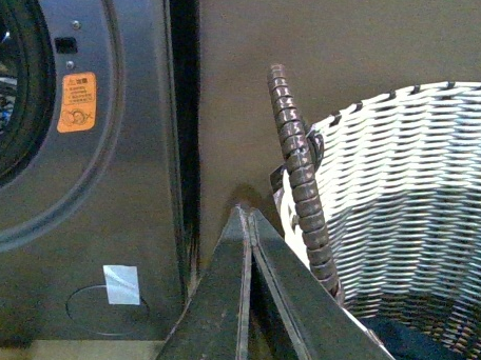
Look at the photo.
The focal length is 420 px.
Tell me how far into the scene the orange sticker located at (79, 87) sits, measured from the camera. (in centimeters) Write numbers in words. thirty-nine centimetres
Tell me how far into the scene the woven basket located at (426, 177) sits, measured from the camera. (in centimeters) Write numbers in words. forty-three centimetres
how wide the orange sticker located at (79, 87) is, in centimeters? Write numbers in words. three centimetres
